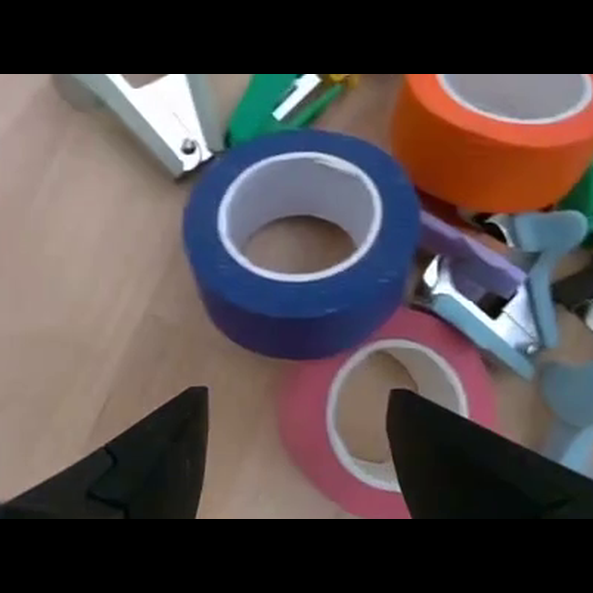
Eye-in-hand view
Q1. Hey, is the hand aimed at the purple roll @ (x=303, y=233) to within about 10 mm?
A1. No

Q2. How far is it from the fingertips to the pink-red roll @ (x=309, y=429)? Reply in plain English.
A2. 24 mm, roughly.

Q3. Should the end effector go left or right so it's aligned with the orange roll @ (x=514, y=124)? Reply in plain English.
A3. I'd say right.

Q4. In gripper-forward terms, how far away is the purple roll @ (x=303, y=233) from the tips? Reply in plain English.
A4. Roughly 63 mm ahead of the tips.

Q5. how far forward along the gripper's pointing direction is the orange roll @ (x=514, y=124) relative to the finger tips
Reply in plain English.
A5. About 40 mm.

